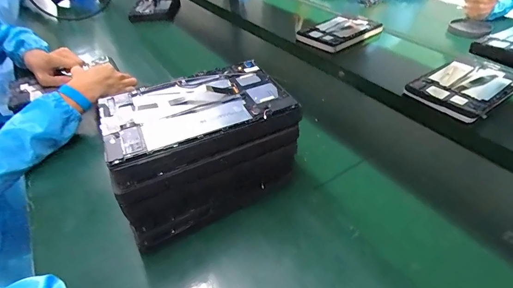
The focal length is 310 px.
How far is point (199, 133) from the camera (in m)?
0.405
